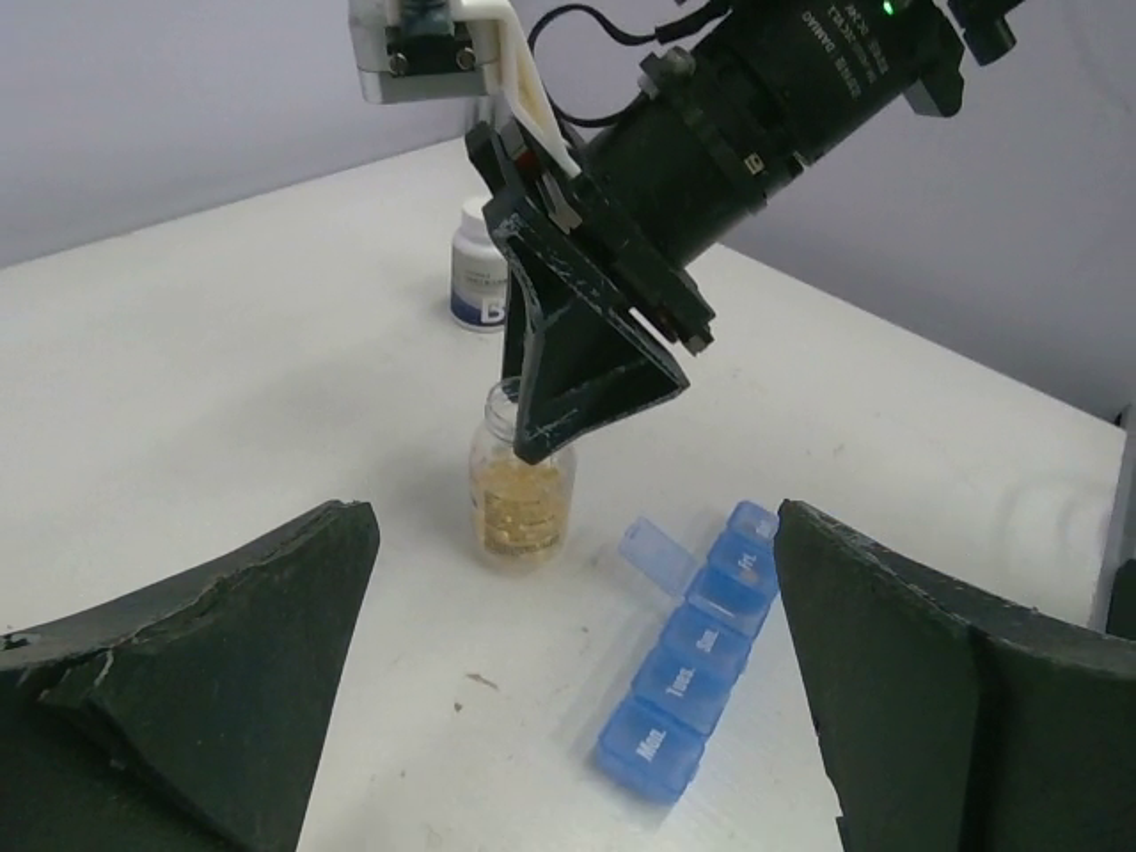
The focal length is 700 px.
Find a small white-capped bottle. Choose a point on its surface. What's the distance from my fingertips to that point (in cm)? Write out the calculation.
Where the fingertips would meet: pixel (569, 517), depth: about 14.9 cm
Small white-capped bottle: pixel (476, 267), depth: about 48.2 cm
Forward = object depth - fingertip depth = 48.2 - 14.9 = 33.3 cm
Right of the fingertips: about -6.4 cm
Down from the fingertips: about -13.3 cm
Straight-line distance = sqrt(forward^2 + right^2 + down^2) = sqrt(33.3^2 + (-6.4)^2 + (-13.3)^2) = 36.4 cm
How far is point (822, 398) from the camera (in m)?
0.52
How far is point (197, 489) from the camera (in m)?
0.38
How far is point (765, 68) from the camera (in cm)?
21.4
